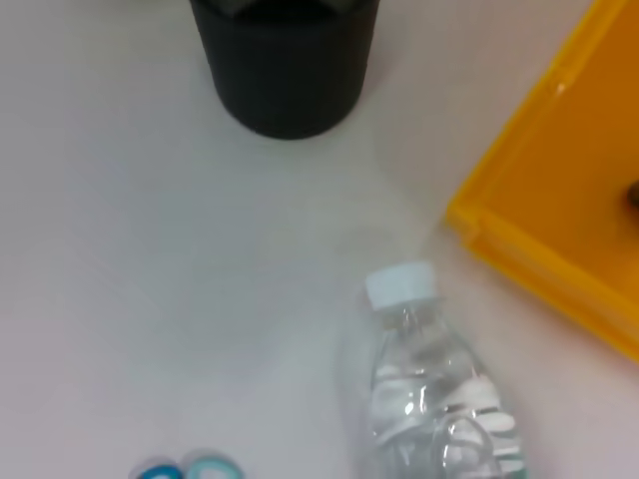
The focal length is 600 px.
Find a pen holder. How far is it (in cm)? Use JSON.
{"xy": [285, 60], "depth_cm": 23.2}
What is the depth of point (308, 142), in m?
0.314
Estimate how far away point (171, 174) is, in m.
0.307
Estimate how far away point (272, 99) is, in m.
0.267
